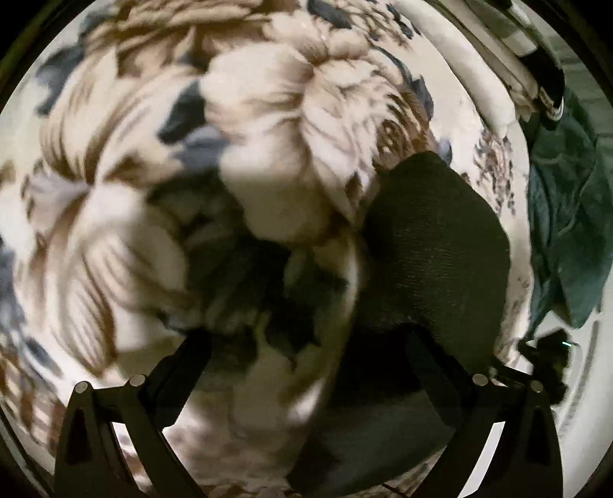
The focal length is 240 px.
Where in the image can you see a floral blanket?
(268,115)

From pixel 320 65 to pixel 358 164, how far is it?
79 mm

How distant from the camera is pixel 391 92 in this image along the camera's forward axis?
0.151 metres

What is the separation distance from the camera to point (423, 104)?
0.565 feet

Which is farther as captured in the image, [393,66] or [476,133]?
[476,133]

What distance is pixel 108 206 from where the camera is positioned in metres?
0.091

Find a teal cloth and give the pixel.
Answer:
(567, 215)

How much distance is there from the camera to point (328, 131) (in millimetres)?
132

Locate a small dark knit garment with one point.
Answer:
(433, 245)

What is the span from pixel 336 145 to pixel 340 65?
2.77 inches

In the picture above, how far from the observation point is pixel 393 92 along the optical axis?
0.152 metres

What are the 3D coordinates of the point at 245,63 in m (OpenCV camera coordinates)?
(-0.039, -0.122, 0.104)

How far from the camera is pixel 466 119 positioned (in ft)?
0.708

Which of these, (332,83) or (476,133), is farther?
(476,133)

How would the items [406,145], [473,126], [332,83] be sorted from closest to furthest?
[332,83]
[406,145]
[473,126]

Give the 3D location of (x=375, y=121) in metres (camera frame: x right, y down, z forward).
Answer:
(0.049, -0.102, 0.146)

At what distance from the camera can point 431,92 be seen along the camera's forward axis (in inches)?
7.08

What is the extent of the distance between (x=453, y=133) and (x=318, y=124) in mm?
181

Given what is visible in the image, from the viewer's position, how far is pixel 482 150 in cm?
23.7

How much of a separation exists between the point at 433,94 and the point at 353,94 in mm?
130
